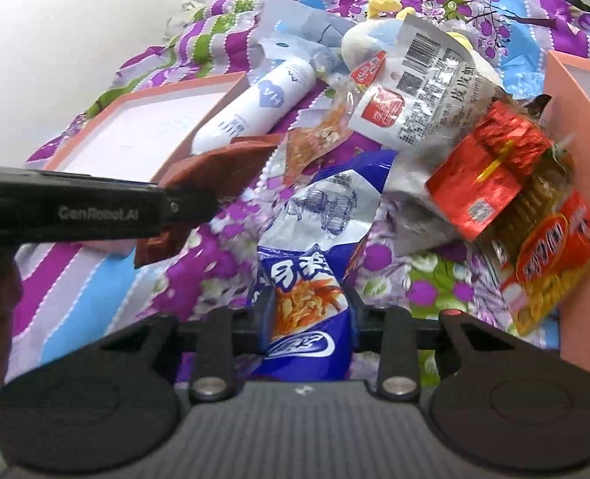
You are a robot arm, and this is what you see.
camera-nearest of pixel [64, 112] and pixel [533, 117]: pixel [533, 117]
camera-nearest of pixel [465, 361] and pixel [342, 134]: pixel [465, 361]
camera-nearest of pixel [75, 43] and pixel [561, 238]: pixel [561, 238]
pixel [59, 46] distance to camera: 87.5 cm
estimated 3D distance, pixel [75, 43] to pixel [533, 117]: 153.4 cm
pixel [561, 238] to pixel [59, 46] straight line: 155.7 cm
